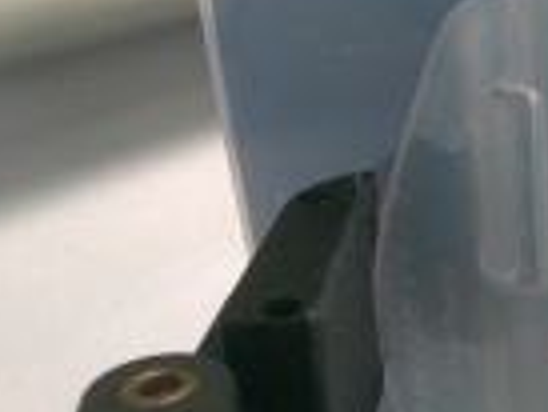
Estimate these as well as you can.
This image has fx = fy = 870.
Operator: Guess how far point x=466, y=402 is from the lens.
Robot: around 136 mm
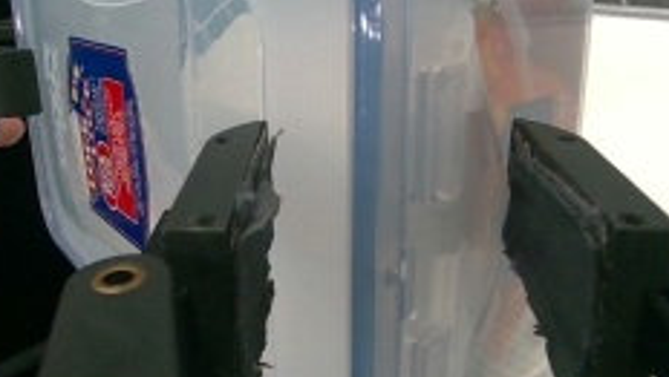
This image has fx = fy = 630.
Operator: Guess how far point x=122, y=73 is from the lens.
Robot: around 195 mm
